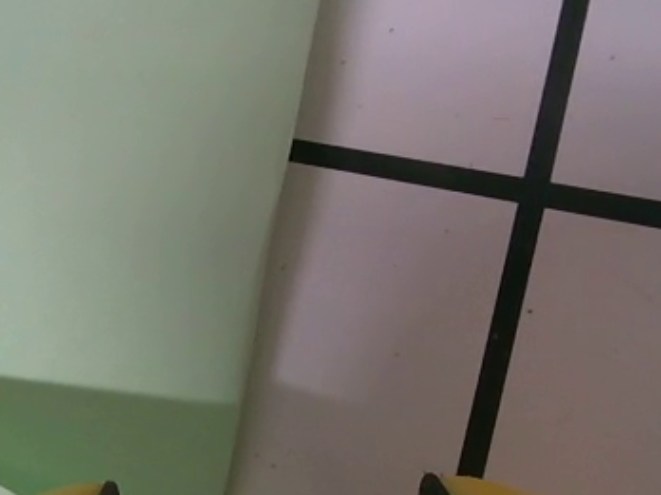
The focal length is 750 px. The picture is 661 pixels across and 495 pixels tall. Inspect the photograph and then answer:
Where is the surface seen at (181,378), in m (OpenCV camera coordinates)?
(-0.026, 0.023, 0.128)

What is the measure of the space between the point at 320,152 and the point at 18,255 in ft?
0.186

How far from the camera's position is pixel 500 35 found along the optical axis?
0.122m

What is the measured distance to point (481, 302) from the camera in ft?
0.392

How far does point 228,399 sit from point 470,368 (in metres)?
0.040

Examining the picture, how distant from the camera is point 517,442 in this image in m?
0.117

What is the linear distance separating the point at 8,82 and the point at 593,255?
0.100 m

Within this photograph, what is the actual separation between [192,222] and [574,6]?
0.229 ft

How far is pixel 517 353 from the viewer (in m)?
0.118

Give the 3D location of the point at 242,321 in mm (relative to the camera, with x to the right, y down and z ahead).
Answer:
(-15, 13, 126)

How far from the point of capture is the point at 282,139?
12.5 centimetres

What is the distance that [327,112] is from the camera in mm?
128

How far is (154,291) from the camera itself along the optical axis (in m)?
0.128

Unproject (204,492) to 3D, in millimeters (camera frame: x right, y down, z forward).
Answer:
(-22, 42, 127)

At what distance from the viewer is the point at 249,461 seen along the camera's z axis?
0.127 m

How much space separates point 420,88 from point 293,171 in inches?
0.99

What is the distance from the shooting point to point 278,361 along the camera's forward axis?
127 mm

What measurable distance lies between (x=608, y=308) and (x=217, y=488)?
6.9 cm
